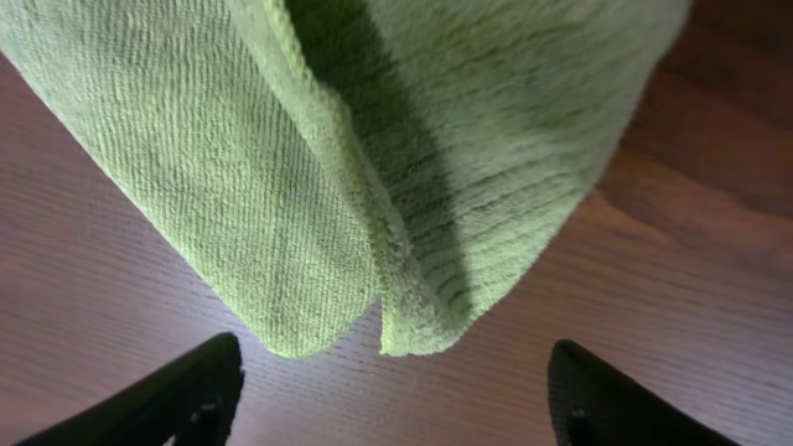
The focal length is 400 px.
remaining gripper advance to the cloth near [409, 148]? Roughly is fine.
It's 52 mm.
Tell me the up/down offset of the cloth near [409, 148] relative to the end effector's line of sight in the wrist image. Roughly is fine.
Jog 40 mm up.
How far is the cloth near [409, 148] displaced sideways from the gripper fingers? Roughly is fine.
Estimate: 5 mm right.
